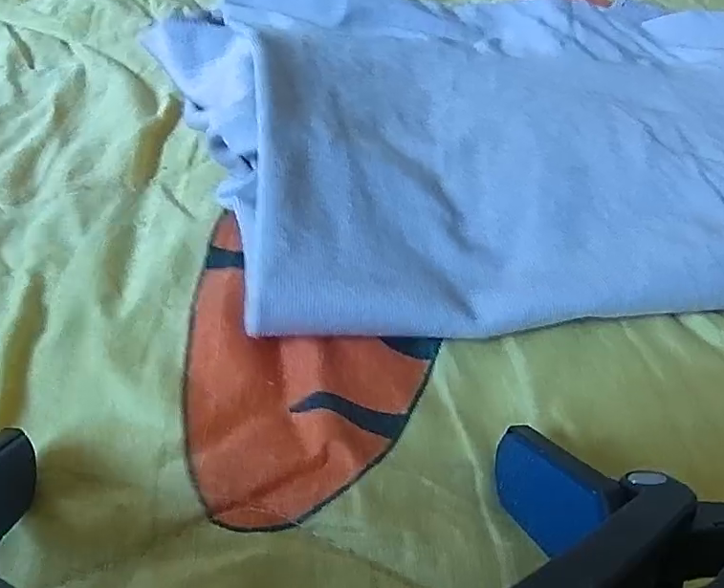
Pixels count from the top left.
- viewer distance to the surface at 130,151: 24.3 centimetres.
- foreground pick, the surface at 120,504 vs the surface at 424,368: The surface at 120,504.
- distance from camera to the surface at 444,376: 17.6 centimetres.
- depth at the surface at 291,172: 19.4 centimetres.
- range the surface at 130,151 to the surface at 291,172: 8.1 centimetres.
- viewer distance to the surface at 465,260: 20.0 centimetres.
- range the surface at 444,376 to the surface at 120,504: 8.3 centimetres.
